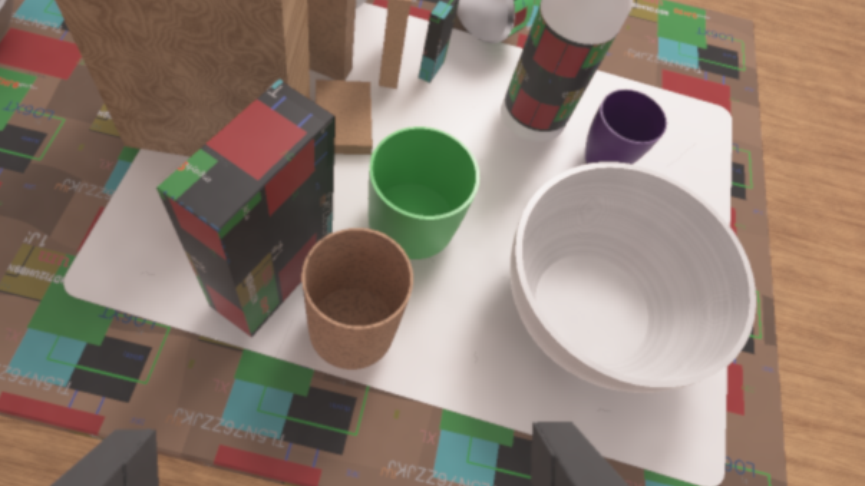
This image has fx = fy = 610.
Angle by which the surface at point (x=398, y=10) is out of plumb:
0 degrees
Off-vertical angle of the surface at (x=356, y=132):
90 degrees
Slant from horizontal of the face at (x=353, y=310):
0 degrees
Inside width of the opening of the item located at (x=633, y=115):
5.6 cm
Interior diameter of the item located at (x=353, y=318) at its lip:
6.7 cm
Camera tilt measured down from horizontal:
61 degrees
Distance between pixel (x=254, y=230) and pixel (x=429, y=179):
21.4 cm
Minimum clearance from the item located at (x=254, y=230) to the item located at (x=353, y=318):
1.9 cm
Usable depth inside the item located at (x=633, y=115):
6.2 cm
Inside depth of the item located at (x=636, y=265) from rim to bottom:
8.0 cm
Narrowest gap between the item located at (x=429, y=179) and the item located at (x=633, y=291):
3.7 cm
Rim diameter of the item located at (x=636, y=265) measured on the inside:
16.5 cm
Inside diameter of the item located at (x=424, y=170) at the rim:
7.8 cm
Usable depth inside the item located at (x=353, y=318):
9.2 cm
